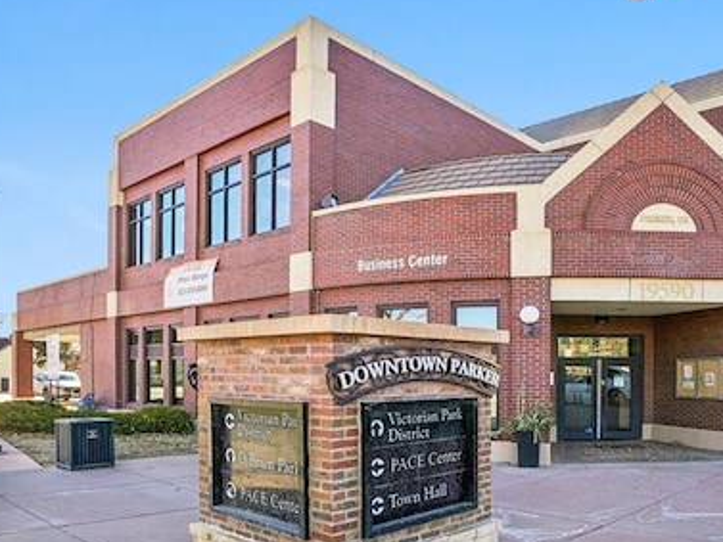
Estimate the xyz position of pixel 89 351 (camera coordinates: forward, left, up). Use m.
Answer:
(34.62, 10.94, -3.22)

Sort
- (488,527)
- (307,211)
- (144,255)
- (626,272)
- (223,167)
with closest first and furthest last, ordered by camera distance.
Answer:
(488,527) < (626,272) < (307,211) < (223,167) < (144,255)

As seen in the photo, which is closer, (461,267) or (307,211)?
(461,267)

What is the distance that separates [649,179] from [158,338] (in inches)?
741

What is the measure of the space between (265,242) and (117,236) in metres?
11.9

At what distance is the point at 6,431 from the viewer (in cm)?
2276

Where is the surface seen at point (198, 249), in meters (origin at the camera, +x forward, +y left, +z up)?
(26.15, 5.06, 0.69)

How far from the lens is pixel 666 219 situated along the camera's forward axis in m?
15.9

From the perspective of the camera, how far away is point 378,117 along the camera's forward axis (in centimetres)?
2199

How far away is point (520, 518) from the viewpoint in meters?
10.4

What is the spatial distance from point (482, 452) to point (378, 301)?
1023 cm

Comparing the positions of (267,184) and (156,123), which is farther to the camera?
(156,123)

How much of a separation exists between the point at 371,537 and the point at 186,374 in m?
19.0

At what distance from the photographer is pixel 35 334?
140 ft

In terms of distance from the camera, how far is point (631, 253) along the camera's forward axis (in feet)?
51.7

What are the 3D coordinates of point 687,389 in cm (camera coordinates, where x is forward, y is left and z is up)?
(1813, -756, -278)

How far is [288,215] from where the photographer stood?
21.9 metres

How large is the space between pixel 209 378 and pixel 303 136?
12965 millimetres

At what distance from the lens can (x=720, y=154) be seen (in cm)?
1612

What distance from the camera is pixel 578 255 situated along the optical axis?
1578 cm

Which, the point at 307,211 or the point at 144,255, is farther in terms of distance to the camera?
the point at 144,255

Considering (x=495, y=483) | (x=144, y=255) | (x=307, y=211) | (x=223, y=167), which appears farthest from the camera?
(x=144, y=255)

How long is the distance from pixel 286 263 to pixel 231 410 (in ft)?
42.9
